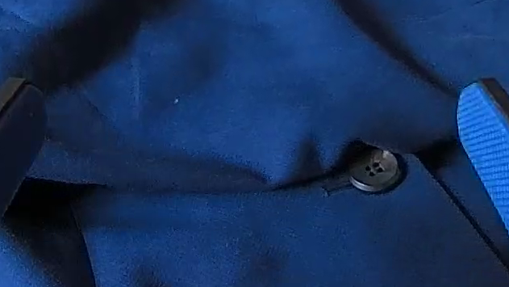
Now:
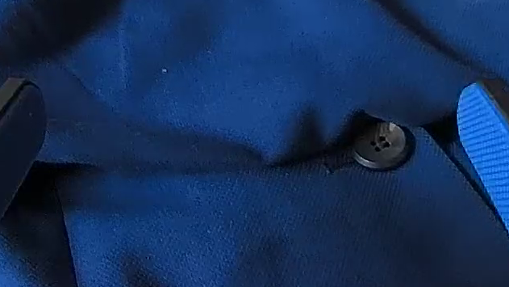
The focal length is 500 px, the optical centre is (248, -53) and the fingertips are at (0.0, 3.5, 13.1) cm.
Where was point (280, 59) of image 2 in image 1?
[282, 90]
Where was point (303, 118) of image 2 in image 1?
[303, 144]
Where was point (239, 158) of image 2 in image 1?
[244, 180]
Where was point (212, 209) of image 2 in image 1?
[218, 227]
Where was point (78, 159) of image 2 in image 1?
[94, 180]
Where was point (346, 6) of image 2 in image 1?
[344, 41]
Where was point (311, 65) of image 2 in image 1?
[311, 96]
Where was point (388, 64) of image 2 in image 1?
[382, 95]
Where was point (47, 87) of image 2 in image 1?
[62, 111]
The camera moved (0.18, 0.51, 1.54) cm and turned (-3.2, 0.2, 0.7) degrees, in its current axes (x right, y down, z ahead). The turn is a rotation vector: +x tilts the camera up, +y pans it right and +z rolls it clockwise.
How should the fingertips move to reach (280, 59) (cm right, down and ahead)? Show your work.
In image 1: (282, 90)
Lens distortion: small
With the camera's turn undone = (282, 90) rotated by (3.2, -0.2, -0.7) degrees = (281, 60)
Shift in x = 281 - 280 = 1 px, too small to triangulate
Depth by eye ≈ 16.8 cm
Right of the camera = (x - centre x) × depth / focal length = (280 - 248) × 16.8 / 500 = 1.1 cm
Down from the camera = (y - centre y) × depth / focal length = (59 - (-53)) × 16.8 / 500 = 3.8 cm
From the fingertips = (right, down, depth) - fingertips = (1.1, 3.8, 16.8) - (0.0, 3.5, 13.1) = (1.1, 0.3, 3.7) cm
Would the fingertips close on that exact spot? no
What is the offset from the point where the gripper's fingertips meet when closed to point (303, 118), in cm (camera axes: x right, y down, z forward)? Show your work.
In image 1: (303, 144)
Lens distortion: too large to triangulate
Depth by eye ≈ 14.7 cm
Right of the camera ≈ 1.7 cm
Down from the camera ≈ 5.3 cm
From the fingertips = (right, down, depth) - fingertips = (1.7, 5.3, 14.7) - (0.0, 3.5, 13.1) = (1.7, 1.8, 1.6) cm
Would the fingertips close on that exact spot? no
